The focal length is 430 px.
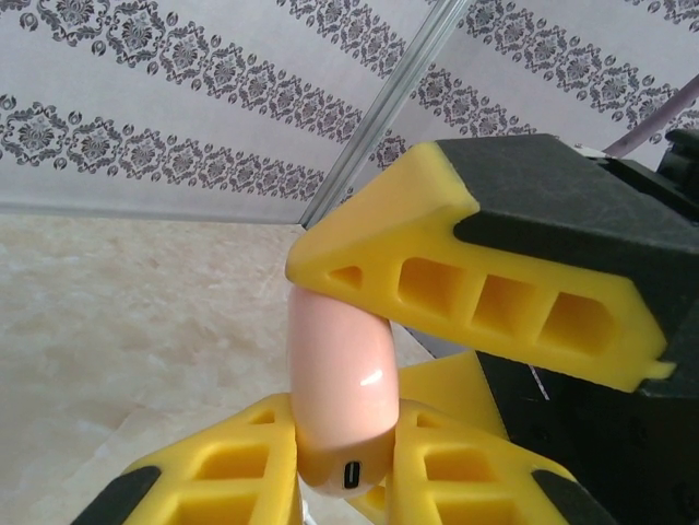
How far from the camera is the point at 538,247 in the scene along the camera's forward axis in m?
0.062

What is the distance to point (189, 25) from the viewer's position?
0.464 meters

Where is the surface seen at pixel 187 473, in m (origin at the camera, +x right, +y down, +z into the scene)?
(-0.023, 0.031, 0.063)

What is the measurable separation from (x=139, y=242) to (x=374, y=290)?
0.497 meters

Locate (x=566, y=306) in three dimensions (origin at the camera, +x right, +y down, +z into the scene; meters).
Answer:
(0.038, 0.007, 0.072)

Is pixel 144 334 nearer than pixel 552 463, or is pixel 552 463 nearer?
pixel 552 463

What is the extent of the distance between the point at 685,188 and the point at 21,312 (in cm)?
42.4

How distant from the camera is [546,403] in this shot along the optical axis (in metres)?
0.125

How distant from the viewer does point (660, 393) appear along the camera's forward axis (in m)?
0.066

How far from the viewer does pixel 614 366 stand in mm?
66

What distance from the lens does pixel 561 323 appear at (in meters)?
0.071

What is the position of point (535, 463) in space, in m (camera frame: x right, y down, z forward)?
(0.029, 0.030, 0.064)

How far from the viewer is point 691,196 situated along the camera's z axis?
0.286ft

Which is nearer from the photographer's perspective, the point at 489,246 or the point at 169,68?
the point at 489,246

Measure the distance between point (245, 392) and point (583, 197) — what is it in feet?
1.296

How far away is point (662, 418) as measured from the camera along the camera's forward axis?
3.46 inches

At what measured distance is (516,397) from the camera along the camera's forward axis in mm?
127

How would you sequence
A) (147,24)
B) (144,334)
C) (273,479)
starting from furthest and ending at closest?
(147,24) → (144,334) → (273,479)

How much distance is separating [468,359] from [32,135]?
0.484 metres

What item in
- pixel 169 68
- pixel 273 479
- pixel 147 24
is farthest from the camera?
pixel 169 68

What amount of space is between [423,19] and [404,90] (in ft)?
0.379

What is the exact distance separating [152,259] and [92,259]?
0.222 ft
